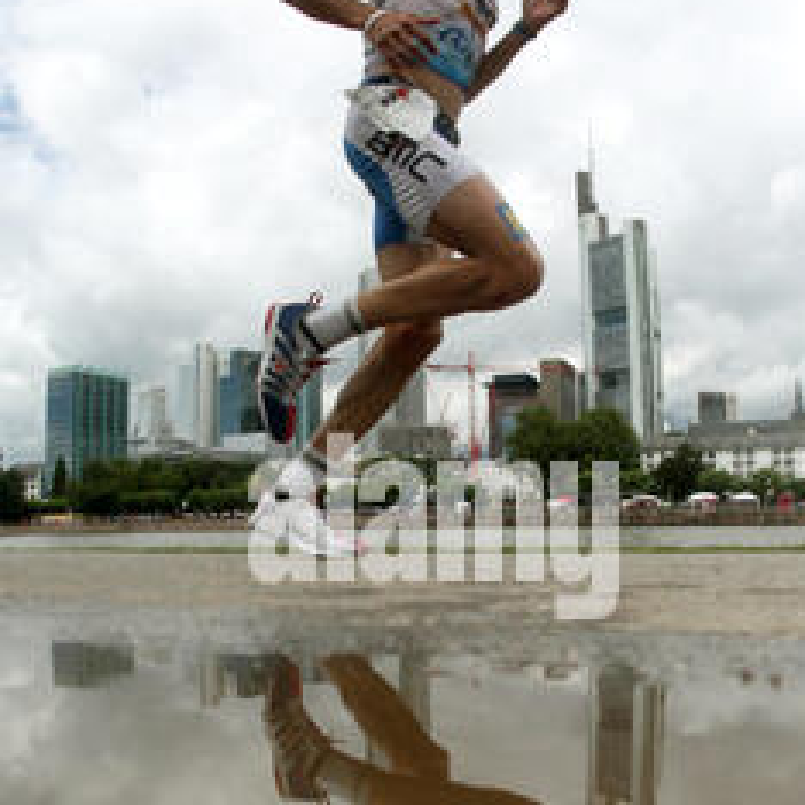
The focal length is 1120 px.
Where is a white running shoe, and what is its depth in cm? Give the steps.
Location: (301, 528)
Opposite edges: (256, 507), (359, 555)
Size in the image = sqrt((359 - 256)^2 + (555 - 507)^2) = 114 px
Physical size ≈ 30.0 cm
Distance = focal length * physical size / size in the image = 1120 * 30.0 / 114 = 294.7 cm
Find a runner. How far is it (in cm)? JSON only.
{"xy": [404, 163], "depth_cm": 232.8}
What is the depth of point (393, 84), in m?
2.38
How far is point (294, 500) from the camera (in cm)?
289.8
